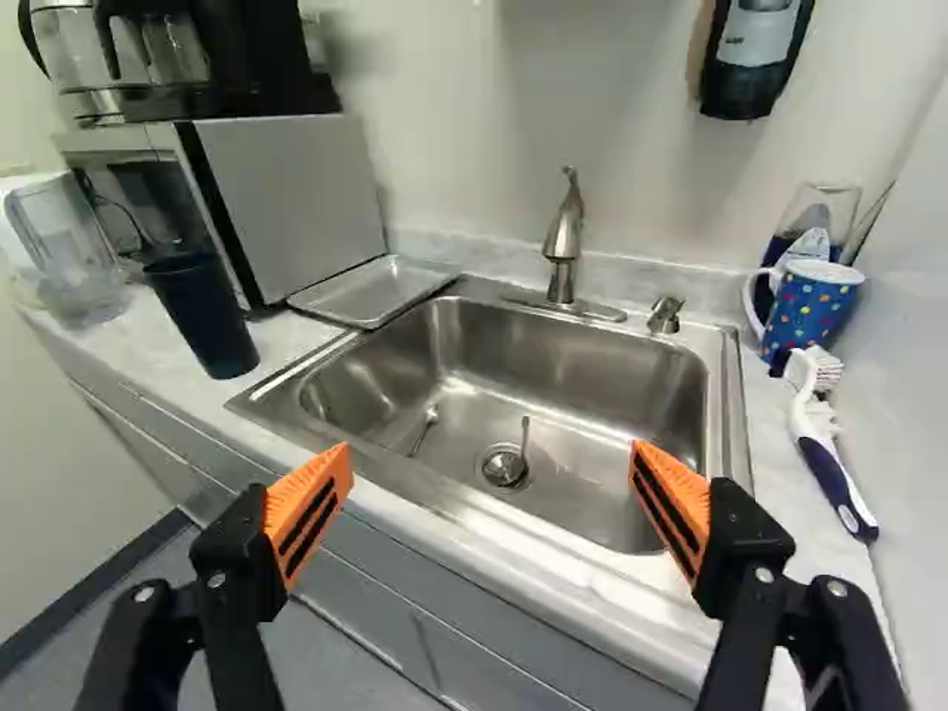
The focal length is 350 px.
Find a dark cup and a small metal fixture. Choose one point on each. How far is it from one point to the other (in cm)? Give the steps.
Dark cup: pixel (203, 314), depth ~ 45.2 cm
Small metal fixture: pixel (667, 314), depth ~ 59.7 cm
Gap in the image plane ~ 67.5 cm
Depth gap = 59.7 - 45.2 = 14.5 cm
Distance = sqrt(gap in the image plane**2 + depth gap**2) = sqrt(67.5**2 + 14.5**2) = 69.0 cm
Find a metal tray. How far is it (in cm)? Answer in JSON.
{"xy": [372, 289], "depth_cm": 78.3}
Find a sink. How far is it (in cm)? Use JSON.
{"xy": [520, 378], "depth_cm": 74.8}
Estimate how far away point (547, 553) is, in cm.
30.7
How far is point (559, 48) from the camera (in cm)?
56.8
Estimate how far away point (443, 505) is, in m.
0.35
